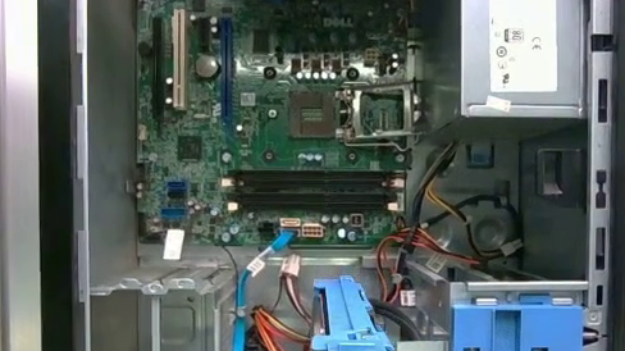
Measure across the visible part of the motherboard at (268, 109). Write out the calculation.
Physical span: about 24.8 cm
Edge pixels: (139, 108), (417, 111)
Span in the image = sqrt((417 - 139)^2 + (111 - 108)^2) = 278 px
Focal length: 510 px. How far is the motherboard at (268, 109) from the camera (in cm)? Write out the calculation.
Distance from the camera = focal length * physical span / span in the image = 510 * 24.8 / 278 = 45.5 cm
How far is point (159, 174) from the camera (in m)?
0.457
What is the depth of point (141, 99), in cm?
45.5
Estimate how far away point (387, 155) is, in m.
0.461
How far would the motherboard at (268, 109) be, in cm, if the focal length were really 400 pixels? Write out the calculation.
Distance from the camera = focal length * physical span / span in the image = 400 * 24.8 / 278 = 35.7 cm
